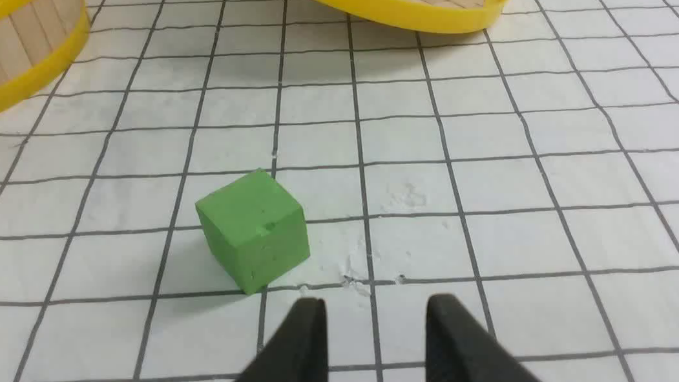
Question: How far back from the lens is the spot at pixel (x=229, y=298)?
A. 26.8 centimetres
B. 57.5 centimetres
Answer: A

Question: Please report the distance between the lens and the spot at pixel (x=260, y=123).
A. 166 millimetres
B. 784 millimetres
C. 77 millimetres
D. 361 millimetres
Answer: D

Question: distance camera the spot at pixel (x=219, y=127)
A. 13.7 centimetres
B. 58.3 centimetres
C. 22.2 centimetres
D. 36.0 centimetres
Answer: D

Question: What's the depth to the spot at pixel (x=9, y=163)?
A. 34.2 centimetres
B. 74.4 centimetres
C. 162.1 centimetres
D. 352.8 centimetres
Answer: A

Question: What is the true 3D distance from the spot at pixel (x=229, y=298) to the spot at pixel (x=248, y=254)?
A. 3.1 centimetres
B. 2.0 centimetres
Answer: A

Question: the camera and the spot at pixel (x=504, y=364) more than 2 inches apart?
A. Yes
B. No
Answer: A

